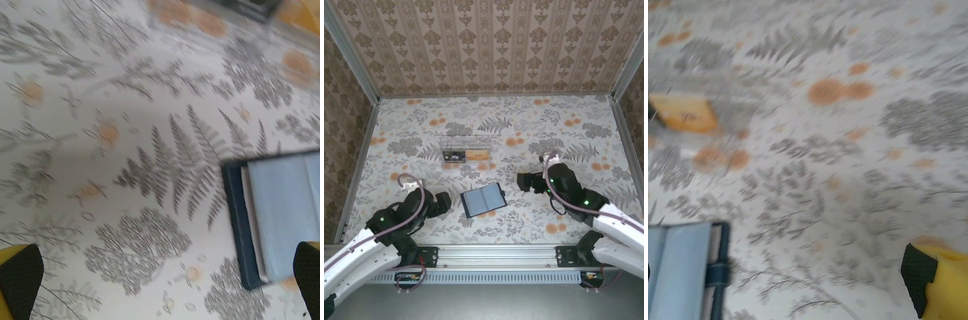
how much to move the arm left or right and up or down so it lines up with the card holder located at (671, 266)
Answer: Left 10.3 centimeters and down 13.7 centimeters.
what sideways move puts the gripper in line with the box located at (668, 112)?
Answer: Left 12.5 centimeters.
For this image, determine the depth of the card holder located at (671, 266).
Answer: Approx. 26.2 centimeters.
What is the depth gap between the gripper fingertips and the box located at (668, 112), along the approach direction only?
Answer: Approx. 23.9 centimeters.
